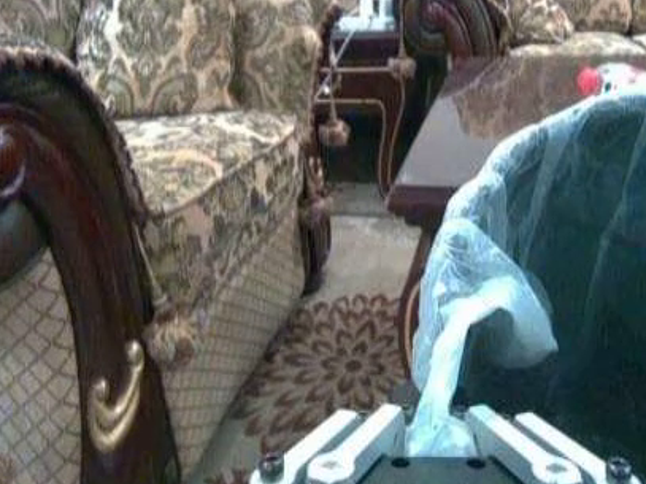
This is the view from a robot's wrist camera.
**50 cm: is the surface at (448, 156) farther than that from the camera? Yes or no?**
yes

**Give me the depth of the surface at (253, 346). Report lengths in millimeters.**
Approximately 1217 mm.

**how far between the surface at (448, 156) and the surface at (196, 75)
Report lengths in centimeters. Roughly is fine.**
It comes to 80 cm.

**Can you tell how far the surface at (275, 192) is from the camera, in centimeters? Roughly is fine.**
Somewhere near 114 cm.

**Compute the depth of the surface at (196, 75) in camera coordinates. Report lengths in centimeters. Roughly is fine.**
129 cm, roughly.

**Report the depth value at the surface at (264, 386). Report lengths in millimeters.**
About 1265 mm.

